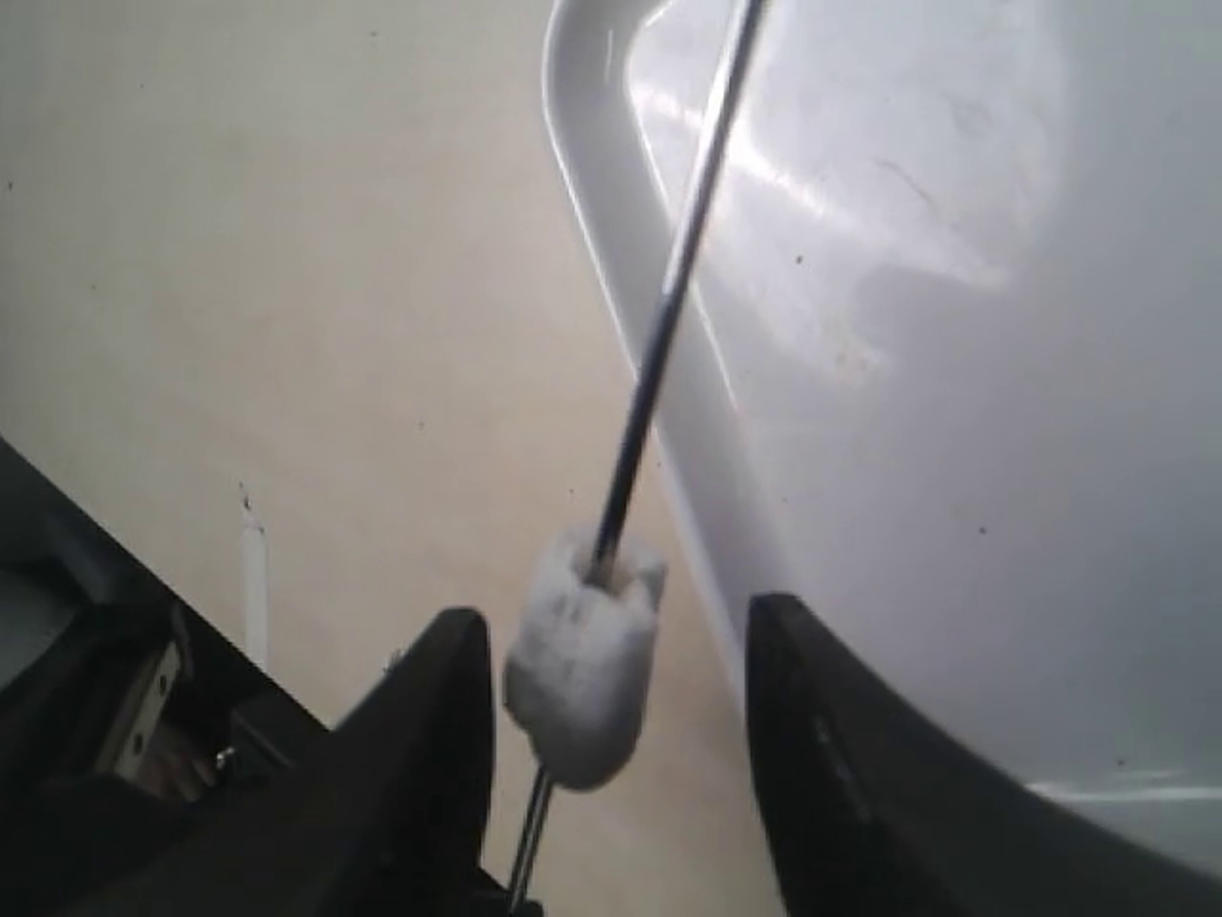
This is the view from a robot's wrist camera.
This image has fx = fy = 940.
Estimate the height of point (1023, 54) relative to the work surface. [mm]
0 mm.
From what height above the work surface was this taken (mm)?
156 mm.
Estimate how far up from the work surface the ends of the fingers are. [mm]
77 mm.
